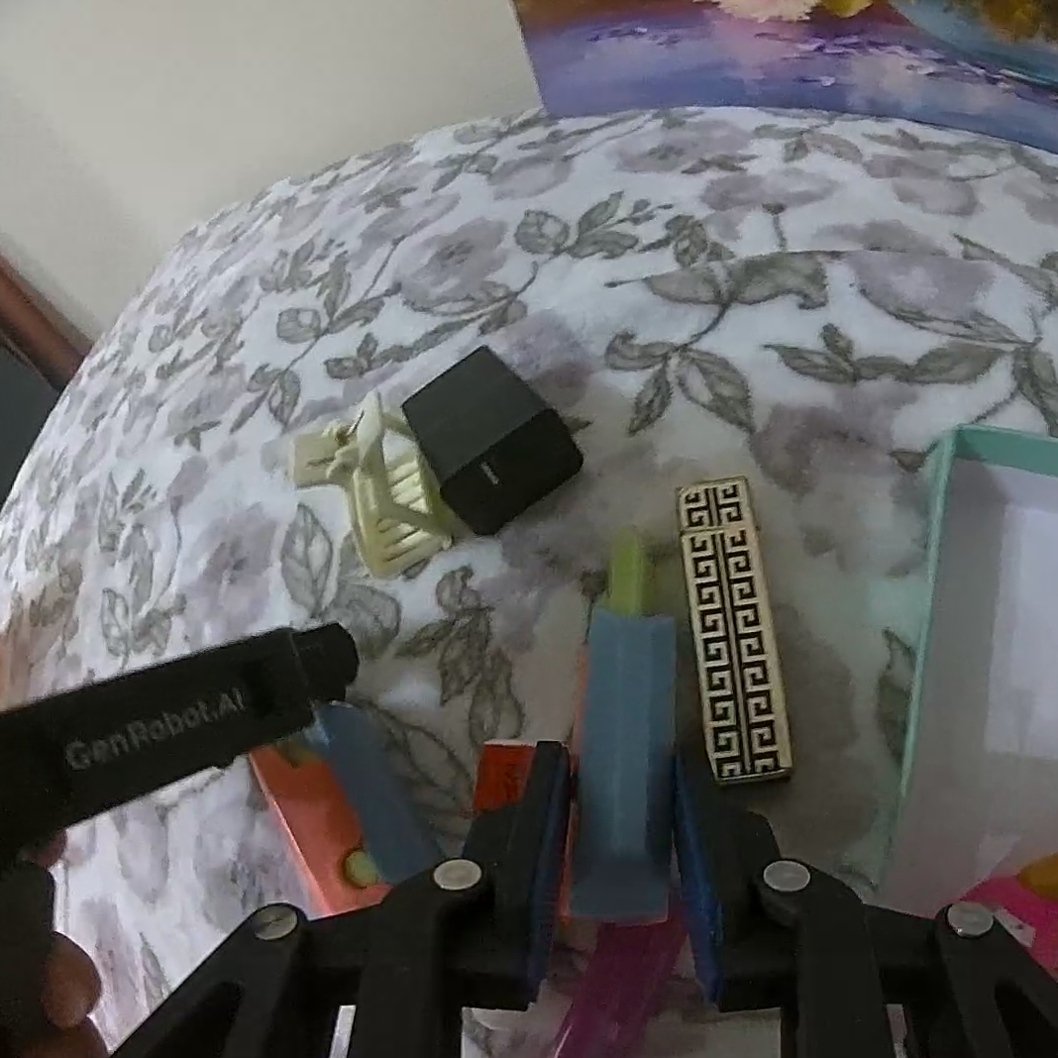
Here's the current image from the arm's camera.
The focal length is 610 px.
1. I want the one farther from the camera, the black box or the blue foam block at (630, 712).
The black box.
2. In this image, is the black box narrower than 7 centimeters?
Yes.
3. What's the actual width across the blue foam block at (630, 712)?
1.7 centimeters.
